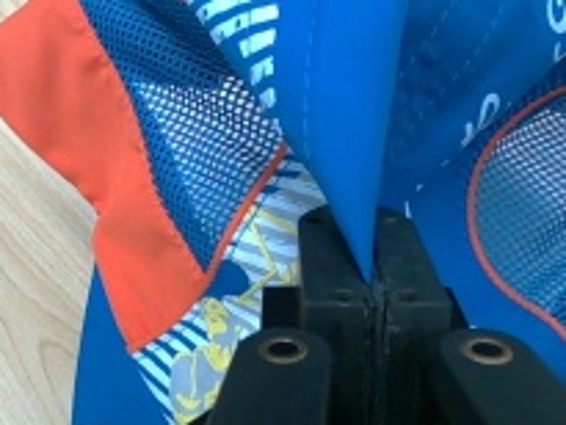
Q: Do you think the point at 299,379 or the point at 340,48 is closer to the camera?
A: The point at 299,379.
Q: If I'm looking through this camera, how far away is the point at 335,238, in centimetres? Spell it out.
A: Ten centimetres.
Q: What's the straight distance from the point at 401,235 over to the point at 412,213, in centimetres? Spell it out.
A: Four centimetres.
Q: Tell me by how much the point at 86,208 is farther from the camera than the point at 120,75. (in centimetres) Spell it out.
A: Twelve centimetres.
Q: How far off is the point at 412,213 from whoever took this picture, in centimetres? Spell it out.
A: Thirteen centimetres.
